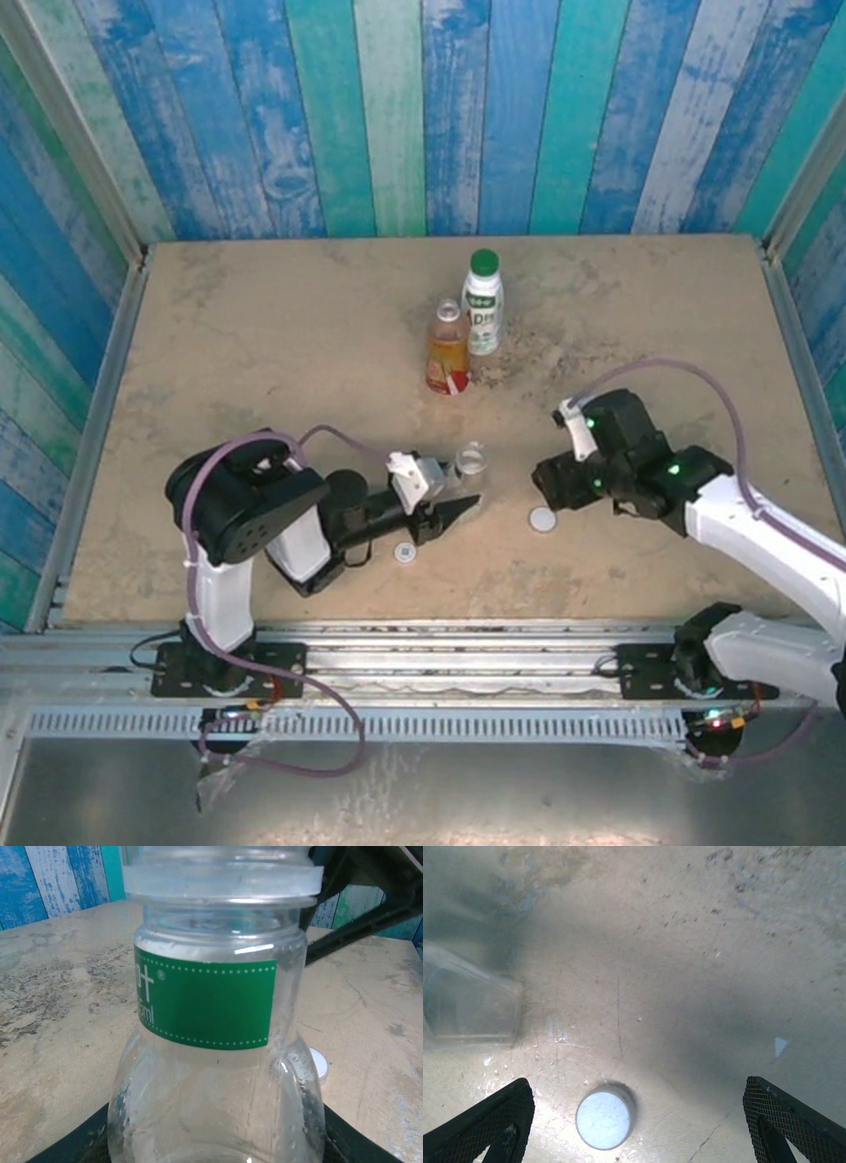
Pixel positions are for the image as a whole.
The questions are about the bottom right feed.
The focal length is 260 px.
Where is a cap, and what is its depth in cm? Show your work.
Location: (605, 1117)
Endpoints: (583, 1140), (628, 1094)
Apparent size = √((628 - 583)² + (1140 - 1094)²) = 64 px
Real size ≈ 4.2 cm
Depth = focal length · real size / apparent size = 260 · 4.2 / 64 = 17.1 cm
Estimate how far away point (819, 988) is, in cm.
17.8
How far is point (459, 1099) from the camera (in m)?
0.20
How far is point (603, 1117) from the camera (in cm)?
17.5
